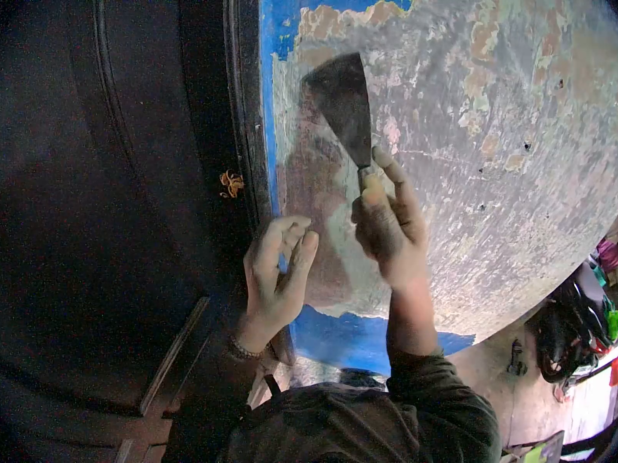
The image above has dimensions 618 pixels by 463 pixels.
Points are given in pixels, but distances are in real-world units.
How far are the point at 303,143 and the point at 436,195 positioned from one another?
0.185m

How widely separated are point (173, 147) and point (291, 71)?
0.560ft

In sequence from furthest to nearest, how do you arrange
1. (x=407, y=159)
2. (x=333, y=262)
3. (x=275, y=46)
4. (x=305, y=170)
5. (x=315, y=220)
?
(x=333, y=262), (x=315, y=220), (x=305, y=170), (x=407, y=159), (x=275, y=46)

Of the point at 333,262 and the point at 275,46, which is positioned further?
the point at 333,262

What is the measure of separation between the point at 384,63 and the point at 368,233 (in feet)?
0.569

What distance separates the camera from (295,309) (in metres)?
0.229

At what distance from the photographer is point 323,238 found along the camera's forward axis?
16.14 inches

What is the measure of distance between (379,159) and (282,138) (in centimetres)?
13.9

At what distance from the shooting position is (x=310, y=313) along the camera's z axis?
679 millimetres

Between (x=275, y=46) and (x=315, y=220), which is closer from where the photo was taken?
(x=275, y=46)

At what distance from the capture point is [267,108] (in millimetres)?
250

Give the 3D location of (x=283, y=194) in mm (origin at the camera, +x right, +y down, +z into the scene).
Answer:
(-40, -57, 366)

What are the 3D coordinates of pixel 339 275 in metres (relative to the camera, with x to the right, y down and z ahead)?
(0.061, 0.089, 0.477)

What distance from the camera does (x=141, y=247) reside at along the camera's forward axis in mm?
295

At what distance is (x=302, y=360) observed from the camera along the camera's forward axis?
120.1 cm

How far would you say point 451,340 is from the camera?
1.781 ft

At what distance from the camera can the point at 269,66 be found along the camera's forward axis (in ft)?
0.707

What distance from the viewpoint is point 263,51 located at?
196 mm

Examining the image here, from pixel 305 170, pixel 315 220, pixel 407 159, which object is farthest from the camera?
pixel 315 220

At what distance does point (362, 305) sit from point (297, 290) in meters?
0.372

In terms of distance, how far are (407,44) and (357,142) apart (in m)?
0.118

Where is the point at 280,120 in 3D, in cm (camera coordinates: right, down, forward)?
(-3.6, -13.8, 27.3)
